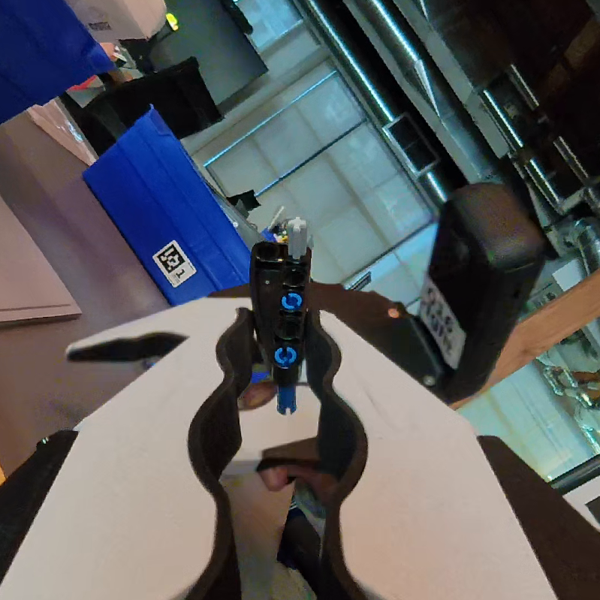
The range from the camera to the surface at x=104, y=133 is 2536 mm.
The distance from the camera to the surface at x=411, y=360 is 283 mm.
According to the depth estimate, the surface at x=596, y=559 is 72 mm from the camera.
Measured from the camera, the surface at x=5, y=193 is 389 mm away.
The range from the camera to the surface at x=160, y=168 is 636 mm.
